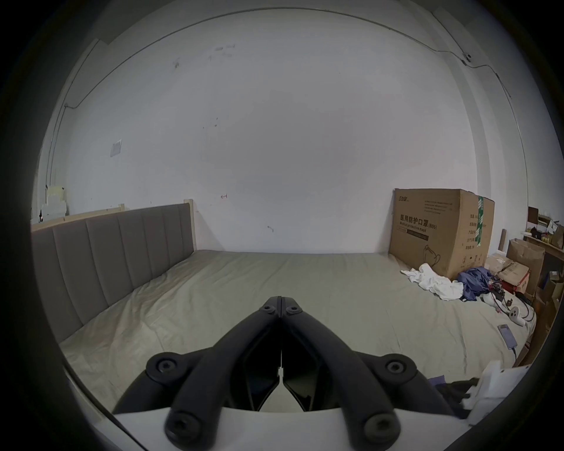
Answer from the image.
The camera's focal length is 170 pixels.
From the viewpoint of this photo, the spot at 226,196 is 112 cm away.
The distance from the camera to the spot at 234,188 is 111 cm.
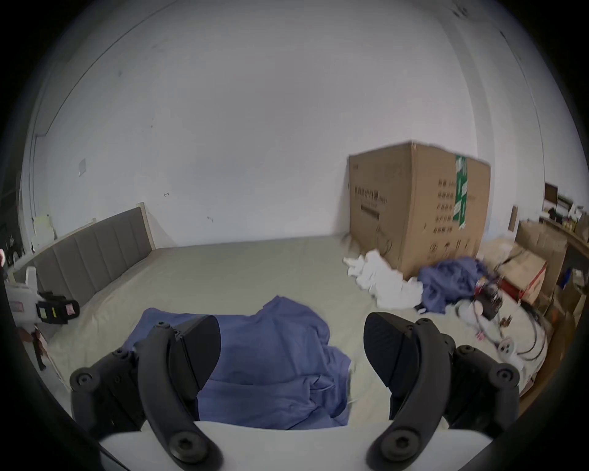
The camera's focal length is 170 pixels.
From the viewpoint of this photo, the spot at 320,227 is 112 cm away.
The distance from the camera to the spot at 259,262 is 81 cm.
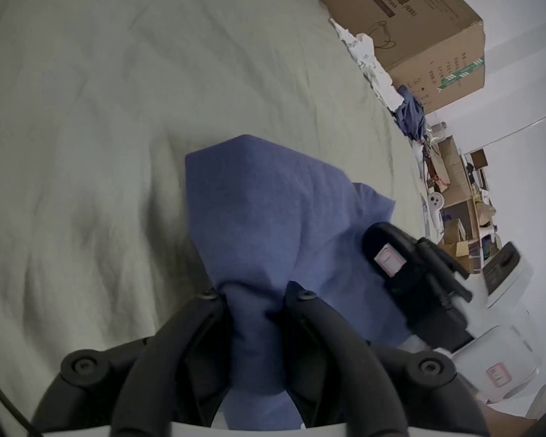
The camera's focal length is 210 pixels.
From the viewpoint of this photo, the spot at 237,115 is 16 cm away.
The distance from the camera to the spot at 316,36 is 35 cm.
